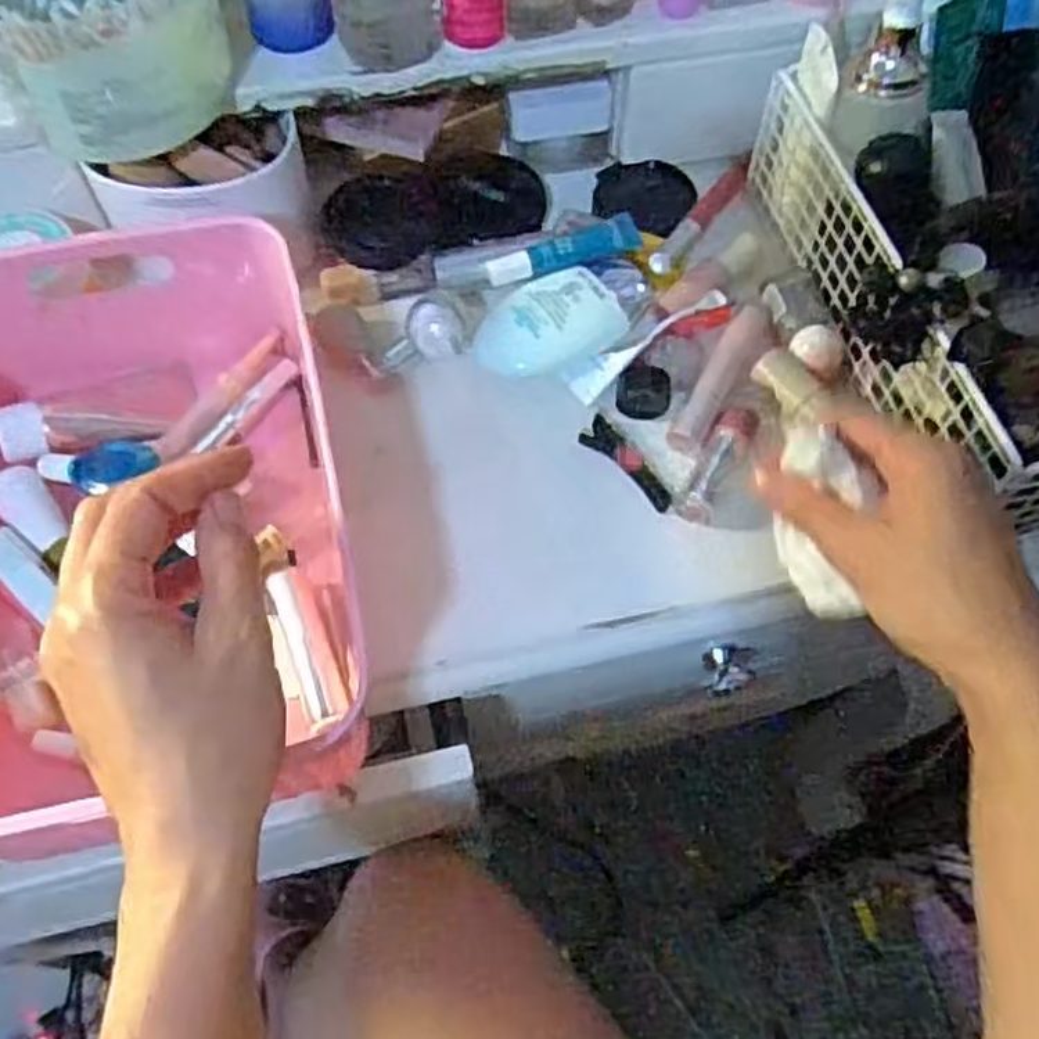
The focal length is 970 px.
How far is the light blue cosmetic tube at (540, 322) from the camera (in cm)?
51.4
